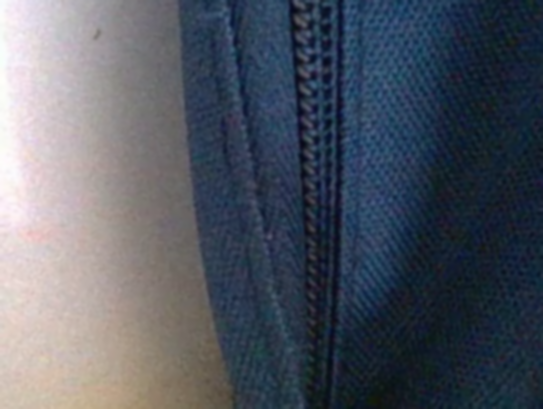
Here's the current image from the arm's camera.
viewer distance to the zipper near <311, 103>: 3.2 inches
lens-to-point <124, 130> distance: 3.3 inches
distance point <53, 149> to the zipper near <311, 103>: 1.2 inches
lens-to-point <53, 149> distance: 3.1 inches
